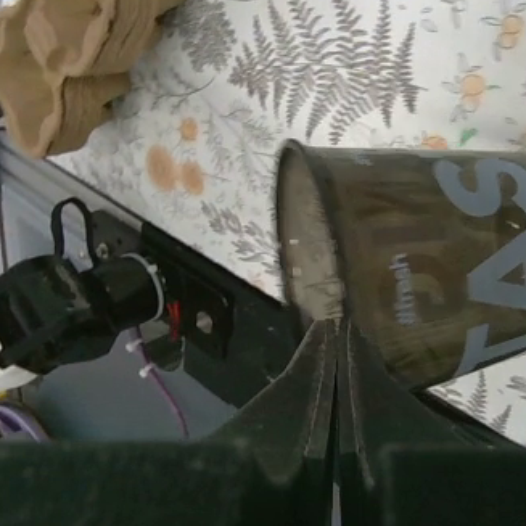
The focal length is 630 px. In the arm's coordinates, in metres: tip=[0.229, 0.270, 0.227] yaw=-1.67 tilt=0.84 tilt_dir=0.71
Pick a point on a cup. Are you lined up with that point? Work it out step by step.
Cup: at (464, 258)
Spot straight below the gripper: (379, 312)
Gap right in the picture ~ 0.009 m
Gap up in the picture ~ 0.010 m
Picture right, in the arm's axes = (cos(yaw), sin(yaw)) = (cos(-1.67), sin(-1.67)) = (-0.099, -0.995)
Picture up, in the arm's axes = (-sin(yaw), cos(yaw)) = (0.995, -0.099)
Move = gap right * picture right + gap up * picture up = 0.009 * (-0.099, -0.995) + 0.010 * (0.995, -0.099) = (0.009, -0.010) m
New position = tip + move = (0.229, 0.270) + (0.009, -0.010) = (0.238, 0.260) m
Distance to move = sqrt(0.009**2 + (-0.010)**2) = 0.013 m
Lined up (within 0.02 m)? 0.013 < 0.02, so yes
